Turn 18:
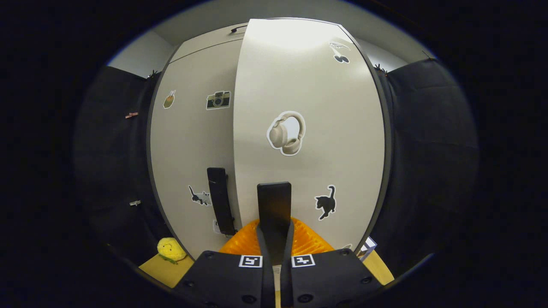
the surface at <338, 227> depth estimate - 16.3 centimetres
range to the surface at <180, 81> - 17.0 centimetres
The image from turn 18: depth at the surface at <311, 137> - 13.8 centimetres
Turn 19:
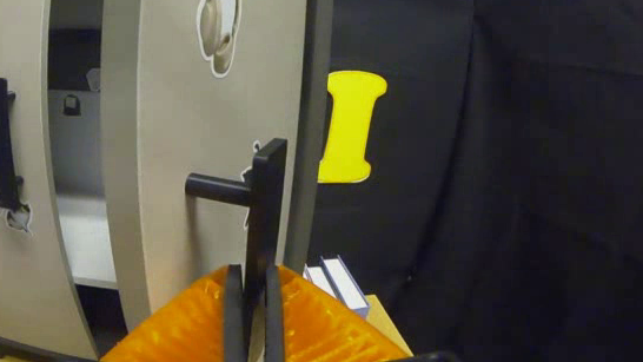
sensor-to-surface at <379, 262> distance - 97.5 centimetres
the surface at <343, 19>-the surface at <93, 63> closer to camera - the surface at <93, 63>
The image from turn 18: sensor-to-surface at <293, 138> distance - 13.6 centimetres
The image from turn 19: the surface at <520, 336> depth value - 75.8 centimetres
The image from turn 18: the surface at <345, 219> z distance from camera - 16.3 centimetres
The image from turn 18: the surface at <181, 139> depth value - 18.7 centimetres
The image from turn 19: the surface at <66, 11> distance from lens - 42.2 centimetres
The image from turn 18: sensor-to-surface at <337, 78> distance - 13.5 centimetres
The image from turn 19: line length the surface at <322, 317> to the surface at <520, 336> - 90.6 centimetres
